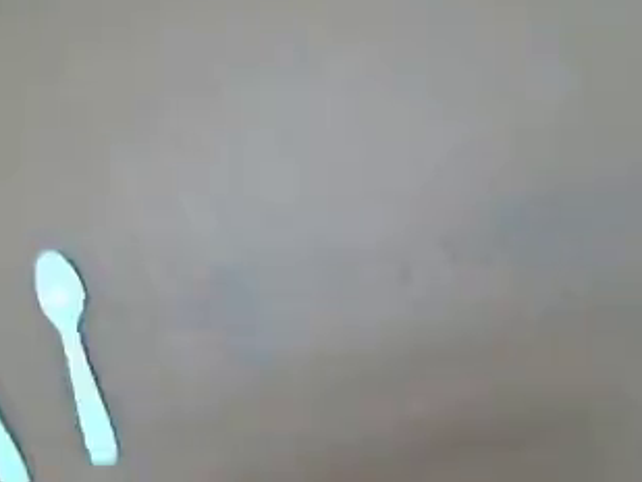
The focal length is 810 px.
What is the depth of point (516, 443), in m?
0.572
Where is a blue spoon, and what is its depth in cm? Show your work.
Position in the image: (75, 354)
Edges: (50, 249), (103, 463)
Apparent size = √((103 - 50)² + (463 - 249)²) = 220 px
Actual size ≈ 15.9 cm
Depth = focal length · actual size / apparent size = 810 · 15.9 / 220 = 58.5 cm
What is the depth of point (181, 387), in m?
0.578
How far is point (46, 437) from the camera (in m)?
0.586
